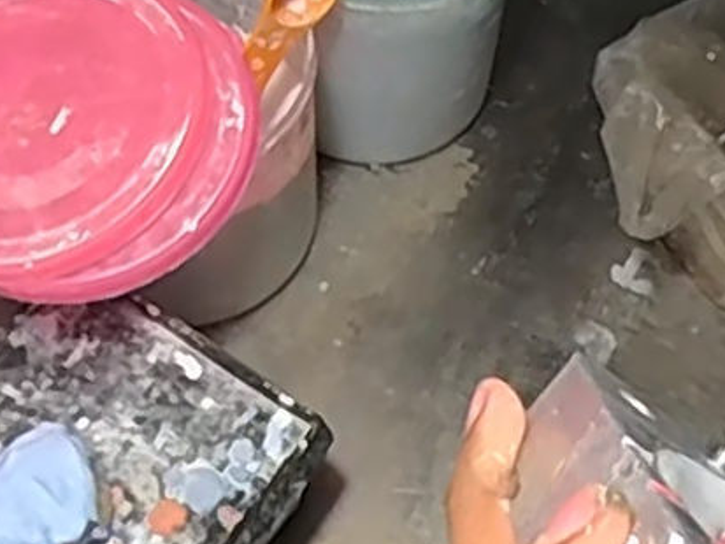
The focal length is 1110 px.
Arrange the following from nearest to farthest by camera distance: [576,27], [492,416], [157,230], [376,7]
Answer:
[492,416] < [157,230] < [376,7] < [576,27]

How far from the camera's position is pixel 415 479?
0.580 meters

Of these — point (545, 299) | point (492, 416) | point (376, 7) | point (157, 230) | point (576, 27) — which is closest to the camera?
point (492, 416)

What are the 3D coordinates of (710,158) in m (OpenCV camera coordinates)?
(0.168, -0.055, 0.528)

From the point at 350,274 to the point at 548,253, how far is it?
0.116 metres

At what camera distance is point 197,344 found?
0.524m

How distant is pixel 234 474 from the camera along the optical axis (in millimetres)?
494

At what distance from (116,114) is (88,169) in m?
0.028

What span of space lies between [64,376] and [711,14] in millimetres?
384

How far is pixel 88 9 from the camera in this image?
20.01 inches

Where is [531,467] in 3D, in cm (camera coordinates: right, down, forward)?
(3.4, 3.9, 22.8)

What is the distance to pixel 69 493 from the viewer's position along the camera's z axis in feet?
1.518

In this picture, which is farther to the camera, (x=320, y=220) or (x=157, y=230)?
(x=320, y=220)

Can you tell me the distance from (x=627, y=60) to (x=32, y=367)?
325 millimetres

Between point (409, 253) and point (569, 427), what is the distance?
1.405 feet

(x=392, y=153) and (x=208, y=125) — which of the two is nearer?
(x=208, y=125)

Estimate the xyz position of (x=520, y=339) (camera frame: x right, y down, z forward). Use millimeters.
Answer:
(88, 37, 617)

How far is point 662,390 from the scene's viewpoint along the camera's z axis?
597 millimetres

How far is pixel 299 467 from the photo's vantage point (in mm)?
494

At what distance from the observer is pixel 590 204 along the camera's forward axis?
0.659 metres

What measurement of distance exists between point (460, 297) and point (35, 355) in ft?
0.772

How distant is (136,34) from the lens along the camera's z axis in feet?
1.641

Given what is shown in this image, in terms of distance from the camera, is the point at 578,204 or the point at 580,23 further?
the point at 580,23
